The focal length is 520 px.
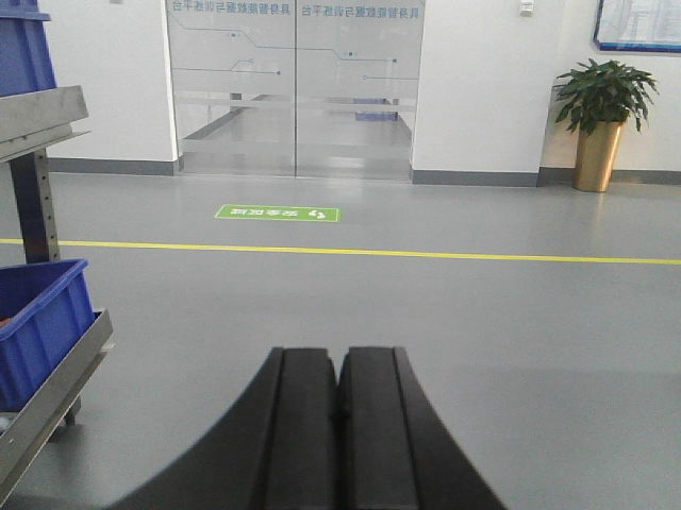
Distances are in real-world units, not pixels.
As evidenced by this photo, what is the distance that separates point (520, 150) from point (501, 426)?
2.853 meters

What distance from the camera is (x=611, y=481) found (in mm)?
1298

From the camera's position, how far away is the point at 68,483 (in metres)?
1.250

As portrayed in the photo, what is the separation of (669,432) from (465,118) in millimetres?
2761

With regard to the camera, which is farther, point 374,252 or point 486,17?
point 486,17

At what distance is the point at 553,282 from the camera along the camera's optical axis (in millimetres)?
2391

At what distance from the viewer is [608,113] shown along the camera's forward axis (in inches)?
144.08

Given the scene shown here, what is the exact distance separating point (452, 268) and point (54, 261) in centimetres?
180.9

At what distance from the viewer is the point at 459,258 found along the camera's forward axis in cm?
262.5

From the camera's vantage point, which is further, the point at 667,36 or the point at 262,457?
the point at 667,36

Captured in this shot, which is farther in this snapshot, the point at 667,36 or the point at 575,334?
the point at 667,36

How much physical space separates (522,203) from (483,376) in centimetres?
212.2

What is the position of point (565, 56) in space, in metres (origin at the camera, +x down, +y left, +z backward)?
(-1.319, -1.757, -3.929)

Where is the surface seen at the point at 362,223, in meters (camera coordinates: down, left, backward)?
(-0.049, -0.185, -3.085)

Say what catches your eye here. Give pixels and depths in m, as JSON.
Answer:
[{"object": "blue bin", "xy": [38, 329], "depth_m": 1.005}]

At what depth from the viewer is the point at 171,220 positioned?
3064mm

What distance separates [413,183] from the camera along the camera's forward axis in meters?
4.009

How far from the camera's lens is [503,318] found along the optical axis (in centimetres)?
206.7
